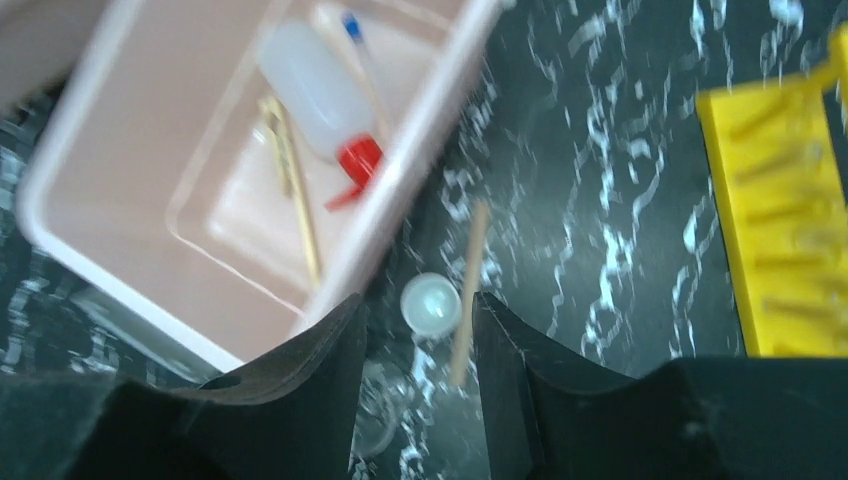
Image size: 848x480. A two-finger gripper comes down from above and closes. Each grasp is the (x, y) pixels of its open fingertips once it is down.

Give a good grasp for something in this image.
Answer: [[418, 267], [456, 339]]

